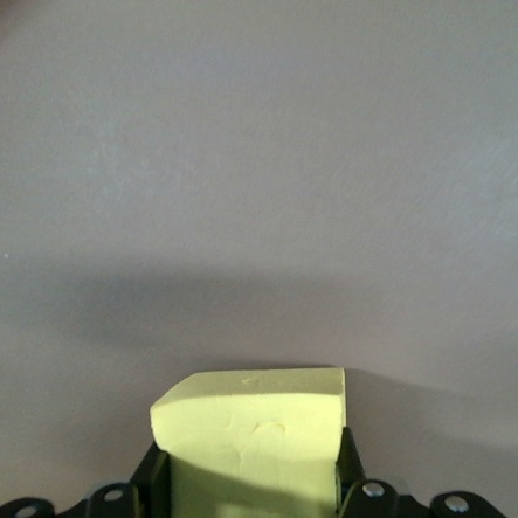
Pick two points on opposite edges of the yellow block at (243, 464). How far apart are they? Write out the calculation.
Real size ≈ 4.8 cm
Endpoints: (171, 464), (335, 464)
Size in the image = 335 − 171 = 164 px
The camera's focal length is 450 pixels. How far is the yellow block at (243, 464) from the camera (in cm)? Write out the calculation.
Depth = focal length × real size ÷ size in the image = 450 × 4.8 ÷ 164 = 13.2 cm
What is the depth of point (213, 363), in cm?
20.5
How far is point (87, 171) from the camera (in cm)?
20.9
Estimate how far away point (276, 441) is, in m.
0.13
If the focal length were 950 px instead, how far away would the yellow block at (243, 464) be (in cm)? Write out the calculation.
Depth = focal length × real size ÷ size in the image = 950 × 4.8 ÷ 164 = 27.8 cm
